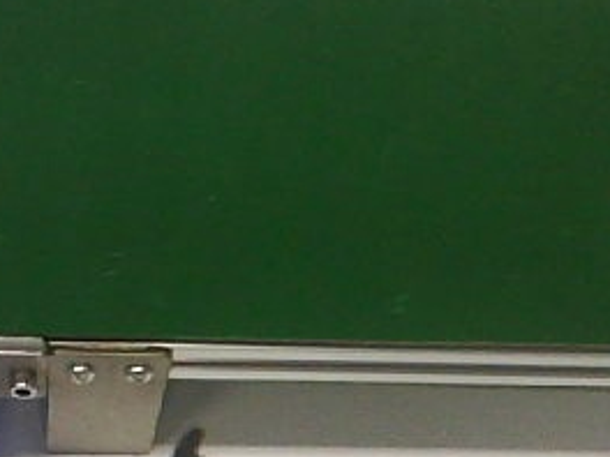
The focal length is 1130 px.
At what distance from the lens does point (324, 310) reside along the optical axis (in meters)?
0.31

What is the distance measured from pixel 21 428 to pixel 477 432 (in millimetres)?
150

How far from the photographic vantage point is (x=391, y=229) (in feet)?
1.09

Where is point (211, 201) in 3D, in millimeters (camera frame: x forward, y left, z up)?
(325, 27, 8)

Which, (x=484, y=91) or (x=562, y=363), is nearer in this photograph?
(x=562, y=363)

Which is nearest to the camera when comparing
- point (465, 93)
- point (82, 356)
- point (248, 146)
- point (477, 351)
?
point (82, 356)

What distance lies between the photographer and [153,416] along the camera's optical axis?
328 millimetres

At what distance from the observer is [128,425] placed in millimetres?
331

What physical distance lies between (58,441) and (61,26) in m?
0.13

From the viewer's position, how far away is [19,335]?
0.29 meters

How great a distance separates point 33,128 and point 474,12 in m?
0.15

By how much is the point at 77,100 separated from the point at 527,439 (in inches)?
7.28

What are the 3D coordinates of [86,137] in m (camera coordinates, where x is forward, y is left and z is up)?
(0.330, 0.064, 0.027)

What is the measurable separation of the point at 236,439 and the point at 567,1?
0.18 m

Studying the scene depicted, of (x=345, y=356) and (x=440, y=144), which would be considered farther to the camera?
(x=440, y=144)

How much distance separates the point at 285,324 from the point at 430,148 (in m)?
0.08

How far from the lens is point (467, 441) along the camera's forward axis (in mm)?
381

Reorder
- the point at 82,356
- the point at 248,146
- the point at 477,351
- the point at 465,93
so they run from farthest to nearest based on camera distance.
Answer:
the point at 465,93, the point at 248,146, the point at 477,351, the point at 82,356

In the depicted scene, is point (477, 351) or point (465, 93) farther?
point (465, 93)

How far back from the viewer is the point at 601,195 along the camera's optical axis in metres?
0.35

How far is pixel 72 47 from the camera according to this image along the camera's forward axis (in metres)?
0.35

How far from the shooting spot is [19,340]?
288 mm

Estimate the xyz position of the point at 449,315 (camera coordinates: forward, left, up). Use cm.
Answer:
(31.9, -3.9, -2.4)
